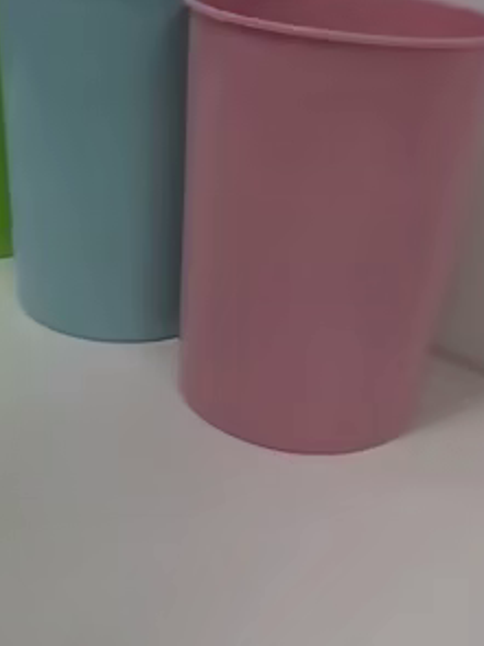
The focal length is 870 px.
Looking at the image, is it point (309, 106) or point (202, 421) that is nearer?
point (309, 106)

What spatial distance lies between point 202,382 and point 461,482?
0.154 meters

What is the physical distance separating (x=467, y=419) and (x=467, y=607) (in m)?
0.164

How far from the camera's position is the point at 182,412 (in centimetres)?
50.5

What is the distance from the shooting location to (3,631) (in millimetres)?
346

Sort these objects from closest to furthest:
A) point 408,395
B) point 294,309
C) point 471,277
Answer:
point 294,309 → point 408,395 → point 471,277

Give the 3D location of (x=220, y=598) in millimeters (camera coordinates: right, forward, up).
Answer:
(-10, 376, -123)

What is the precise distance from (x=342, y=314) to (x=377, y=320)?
0.020 meters

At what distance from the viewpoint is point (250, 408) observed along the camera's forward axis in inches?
18.61

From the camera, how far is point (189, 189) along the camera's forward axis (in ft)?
1.512

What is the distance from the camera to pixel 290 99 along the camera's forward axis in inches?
15.45

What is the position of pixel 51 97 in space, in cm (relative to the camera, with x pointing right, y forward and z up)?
(-10.9, 50.3, 12.8)

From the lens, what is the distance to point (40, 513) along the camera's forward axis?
415mm

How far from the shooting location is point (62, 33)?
19.00 inches

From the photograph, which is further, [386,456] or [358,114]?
[386,456]

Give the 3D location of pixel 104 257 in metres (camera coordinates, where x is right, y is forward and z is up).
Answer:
(-0.086, 0.542, 0.040)

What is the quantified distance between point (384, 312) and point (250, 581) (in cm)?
15.3

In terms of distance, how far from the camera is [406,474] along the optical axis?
18.56 inches

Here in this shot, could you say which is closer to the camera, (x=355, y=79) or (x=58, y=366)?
(x=355, y=79)

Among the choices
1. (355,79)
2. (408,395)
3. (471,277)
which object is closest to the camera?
(355,79)

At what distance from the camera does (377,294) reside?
1.440ft

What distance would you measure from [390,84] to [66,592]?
26.3 cm

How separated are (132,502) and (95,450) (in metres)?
0.050
